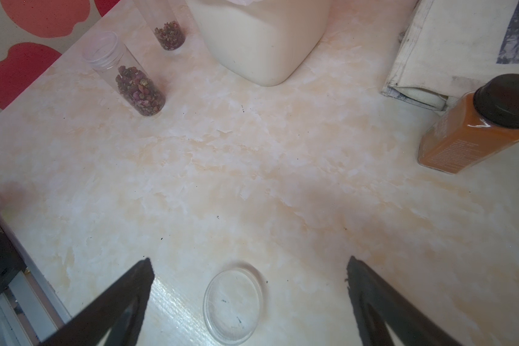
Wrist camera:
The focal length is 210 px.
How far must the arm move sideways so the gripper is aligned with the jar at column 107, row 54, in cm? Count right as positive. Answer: -19
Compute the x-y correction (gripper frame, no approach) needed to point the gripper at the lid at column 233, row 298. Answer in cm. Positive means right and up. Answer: (-2, -15)
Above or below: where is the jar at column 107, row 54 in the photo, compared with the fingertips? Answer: above
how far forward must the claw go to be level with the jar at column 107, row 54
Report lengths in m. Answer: 0.24
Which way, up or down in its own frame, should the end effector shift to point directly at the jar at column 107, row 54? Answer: up
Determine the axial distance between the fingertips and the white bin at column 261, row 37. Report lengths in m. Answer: 0.23
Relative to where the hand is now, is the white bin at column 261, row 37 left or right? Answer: right
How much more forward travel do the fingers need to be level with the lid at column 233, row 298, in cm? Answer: 8
